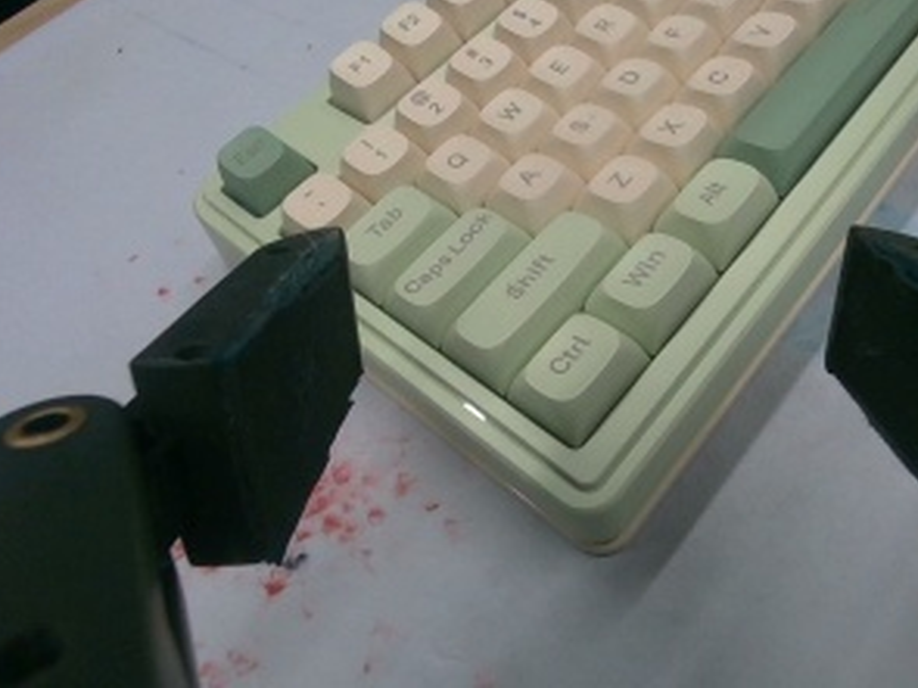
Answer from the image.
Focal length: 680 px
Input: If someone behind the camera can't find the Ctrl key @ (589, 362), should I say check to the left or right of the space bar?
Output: left
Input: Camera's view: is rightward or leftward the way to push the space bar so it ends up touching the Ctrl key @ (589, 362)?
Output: leftward
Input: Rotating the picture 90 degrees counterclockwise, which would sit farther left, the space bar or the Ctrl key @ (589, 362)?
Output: the space bar
